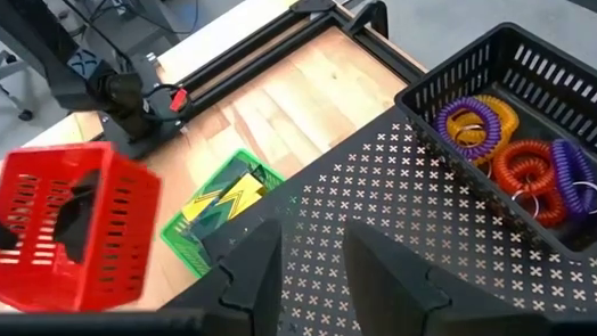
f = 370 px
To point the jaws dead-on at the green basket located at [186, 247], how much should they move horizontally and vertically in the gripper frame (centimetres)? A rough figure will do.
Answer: 13 centimetres left / 19 centimetres down.
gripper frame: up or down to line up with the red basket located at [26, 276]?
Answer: Down.
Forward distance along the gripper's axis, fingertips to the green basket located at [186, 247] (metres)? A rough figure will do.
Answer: Around 0.29 metres.
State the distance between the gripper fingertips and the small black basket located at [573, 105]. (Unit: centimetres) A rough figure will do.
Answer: Around 27 centimetres.
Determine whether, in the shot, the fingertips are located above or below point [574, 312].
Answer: Above.
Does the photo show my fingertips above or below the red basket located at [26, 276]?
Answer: Above.
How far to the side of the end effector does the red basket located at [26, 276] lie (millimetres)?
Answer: 216 millimetres left.
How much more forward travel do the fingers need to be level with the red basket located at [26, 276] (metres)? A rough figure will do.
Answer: Around 0.15 metres.
